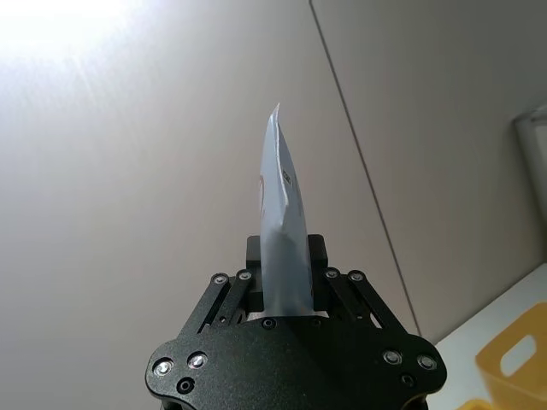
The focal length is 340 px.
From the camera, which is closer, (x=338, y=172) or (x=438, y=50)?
(x=338, y=172)

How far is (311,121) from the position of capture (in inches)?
20.74

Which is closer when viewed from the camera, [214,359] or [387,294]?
[214,359]

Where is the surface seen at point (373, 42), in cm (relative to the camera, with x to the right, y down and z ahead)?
(16.9, -27.4, 55.9)

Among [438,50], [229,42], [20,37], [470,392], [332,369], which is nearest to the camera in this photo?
[332,369]

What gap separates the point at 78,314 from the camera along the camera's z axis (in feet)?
1.38

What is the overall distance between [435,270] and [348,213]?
0.801 ft

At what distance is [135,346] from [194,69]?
38.3 cm

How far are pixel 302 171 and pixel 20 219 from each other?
377 millimetres

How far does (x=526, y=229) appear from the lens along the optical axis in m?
0.73

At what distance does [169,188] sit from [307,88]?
258 millimetres

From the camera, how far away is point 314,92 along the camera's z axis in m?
0.53

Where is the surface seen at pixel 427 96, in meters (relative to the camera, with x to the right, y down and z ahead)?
(0.282, -0.198, 0.607)

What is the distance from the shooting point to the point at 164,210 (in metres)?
0.45

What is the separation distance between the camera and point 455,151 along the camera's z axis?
640 millimetres

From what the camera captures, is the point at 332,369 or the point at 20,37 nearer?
the point at 332,369

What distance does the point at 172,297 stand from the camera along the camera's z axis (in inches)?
17.91

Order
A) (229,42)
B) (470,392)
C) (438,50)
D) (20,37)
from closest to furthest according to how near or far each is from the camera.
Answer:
(20,37) < (229,42) < (470,392) < (438,50)

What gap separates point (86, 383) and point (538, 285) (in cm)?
90.6

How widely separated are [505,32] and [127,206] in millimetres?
773

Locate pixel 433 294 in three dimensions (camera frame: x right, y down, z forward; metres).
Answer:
(0.320, 0.176, 0.664)

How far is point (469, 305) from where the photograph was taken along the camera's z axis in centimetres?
69.2

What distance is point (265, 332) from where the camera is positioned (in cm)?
11.6
